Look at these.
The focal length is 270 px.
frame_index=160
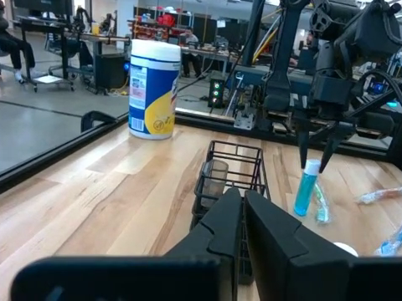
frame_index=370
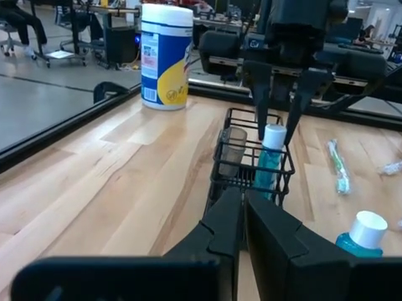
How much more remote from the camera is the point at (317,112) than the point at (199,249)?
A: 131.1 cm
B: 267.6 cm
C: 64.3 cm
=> C
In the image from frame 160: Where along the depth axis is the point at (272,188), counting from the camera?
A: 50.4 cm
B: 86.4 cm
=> A
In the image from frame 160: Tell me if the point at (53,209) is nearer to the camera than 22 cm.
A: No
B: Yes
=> A
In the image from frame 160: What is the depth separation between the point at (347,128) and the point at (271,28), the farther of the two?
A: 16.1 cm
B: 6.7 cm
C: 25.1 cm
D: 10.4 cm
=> C
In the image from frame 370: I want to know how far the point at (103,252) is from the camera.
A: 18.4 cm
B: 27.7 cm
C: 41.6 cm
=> B
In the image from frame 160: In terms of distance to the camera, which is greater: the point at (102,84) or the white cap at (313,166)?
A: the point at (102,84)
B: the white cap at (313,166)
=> A
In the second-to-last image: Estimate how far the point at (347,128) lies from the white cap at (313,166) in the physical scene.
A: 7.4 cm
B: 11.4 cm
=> A
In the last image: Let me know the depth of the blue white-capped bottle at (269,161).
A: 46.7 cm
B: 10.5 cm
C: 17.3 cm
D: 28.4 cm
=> D
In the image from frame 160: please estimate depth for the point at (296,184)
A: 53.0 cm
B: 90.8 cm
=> A
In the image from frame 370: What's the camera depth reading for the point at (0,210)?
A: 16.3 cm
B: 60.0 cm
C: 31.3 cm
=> C
